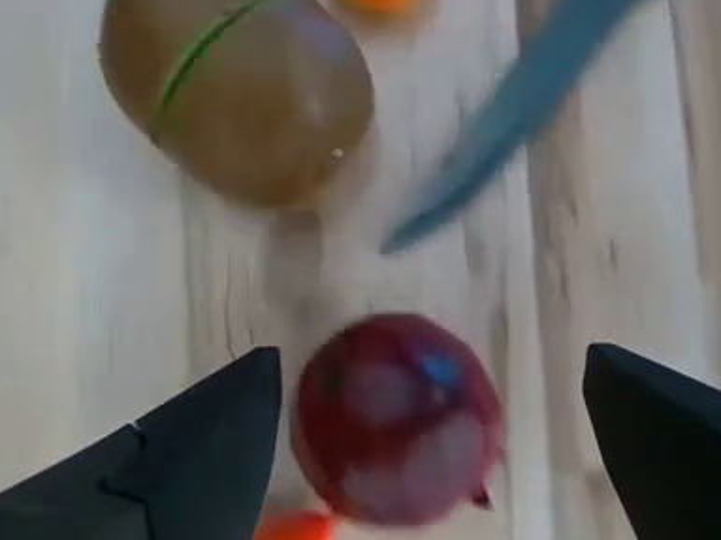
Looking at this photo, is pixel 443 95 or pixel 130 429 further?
pixel 443 95

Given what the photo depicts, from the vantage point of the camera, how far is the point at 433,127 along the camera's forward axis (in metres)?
0.171

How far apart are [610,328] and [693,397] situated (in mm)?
85

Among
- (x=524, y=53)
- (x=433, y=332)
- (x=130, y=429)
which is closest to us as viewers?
(x=130, y=429)

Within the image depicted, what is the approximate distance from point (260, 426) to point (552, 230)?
105mm

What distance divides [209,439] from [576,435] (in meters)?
0.117

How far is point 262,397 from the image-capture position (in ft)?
0.305

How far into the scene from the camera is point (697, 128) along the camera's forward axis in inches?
6.51

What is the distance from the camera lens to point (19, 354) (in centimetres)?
17.1

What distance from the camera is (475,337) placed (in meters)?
0.164

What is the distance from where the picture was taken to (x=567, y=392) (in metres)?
0.161

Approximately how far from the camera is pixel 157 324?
6.68 inches

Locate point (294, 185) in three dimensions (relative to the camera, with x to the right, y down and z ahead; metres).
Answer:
(-0.016, -0.020, 0.147)

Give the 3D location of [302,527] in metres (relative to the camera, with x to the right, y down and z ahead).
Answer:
(-0.014, 0.064, 0.153)

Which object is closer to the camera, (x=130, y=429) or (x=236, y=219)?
(x=130, y=429)

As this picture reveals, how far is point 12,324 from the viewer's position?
6.77 inches

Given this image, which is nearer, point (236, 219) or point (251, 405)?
point (251, 405)

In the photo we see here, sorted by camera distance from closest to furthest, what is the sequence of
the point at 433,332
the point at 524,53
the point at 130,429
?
the point at 130,429 < the point at 433,332 < the point at 524,53

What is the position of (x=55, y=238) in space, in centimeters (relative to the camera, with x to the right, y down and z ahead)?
(-8.5, -0.9, 17.4)

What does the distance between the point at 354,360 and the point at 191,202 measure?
0.227 feet

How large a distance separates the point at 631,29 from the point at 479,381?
0.110 metres

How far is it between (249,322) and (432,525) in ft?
0.238

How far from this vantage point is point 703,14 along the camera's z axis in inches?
6.64
